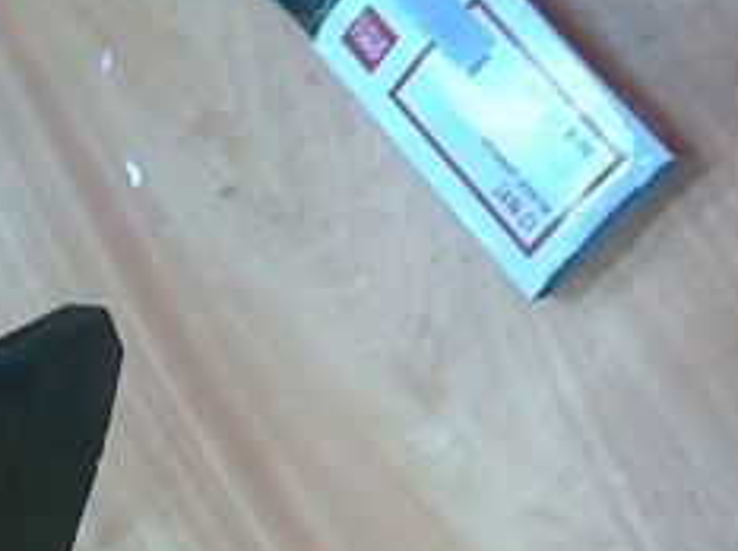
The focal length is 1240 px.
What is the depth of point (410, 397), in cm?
25.1
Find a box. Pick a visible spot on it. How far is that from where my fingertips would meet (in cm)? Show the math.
Where the fingertips would meet: at (469, 341), depth ≈ 14.9 cm
Box: at (464, 74), depth ≈ 23.1 cm
Forward = object depth − fingertip depth = 23.1 − 14.9 = 8.2 cm
Right of the fingertips ≈ -0.5 cm
Down from the fingertips ≈ -3.9 cm
Total distance = √(forward² + right² + down²) = √(8.2² + (-0.5)² + (-3.9)²) = 9.1 cm
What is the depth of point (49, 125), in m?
0.286
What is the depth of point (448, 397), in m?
0.248
